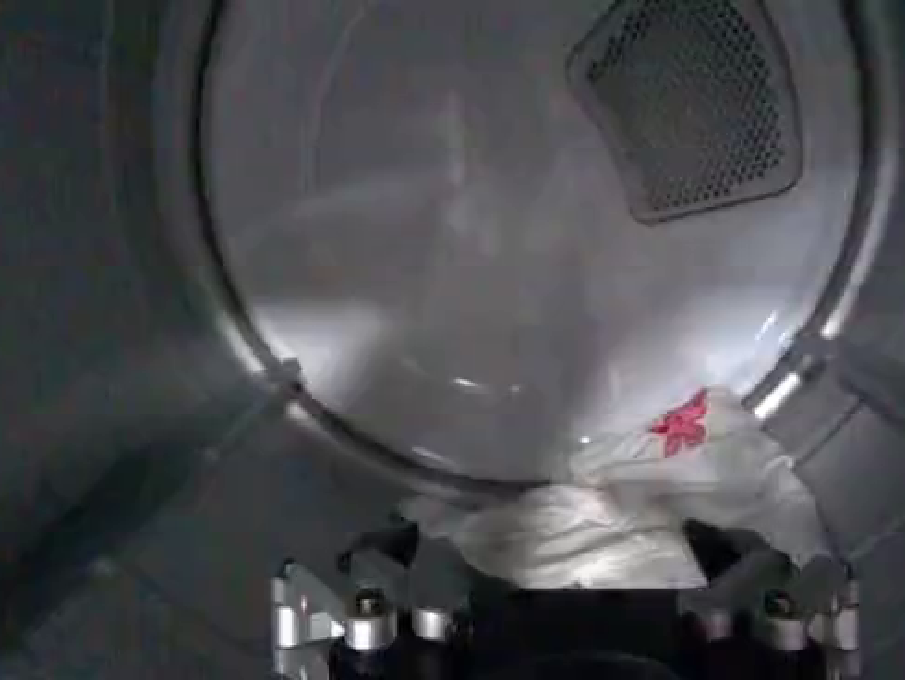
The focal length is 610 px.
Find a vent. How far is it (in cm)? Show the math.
Position in the image: (676, 67)
Endpoints: (597, 122), (788, 77)
Size in the image = √((788 - 597)² + (122 - 77)²) = 196 px
True size ≈ 15.9 cm
Distance from the camera = focal length × true size / size in the image = 610 × 15.9 / 196 = 49.5 cm
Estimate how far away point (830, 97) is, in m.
0.499
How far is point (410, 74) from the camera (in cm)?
50.6
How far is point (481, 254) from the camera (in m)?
0.570
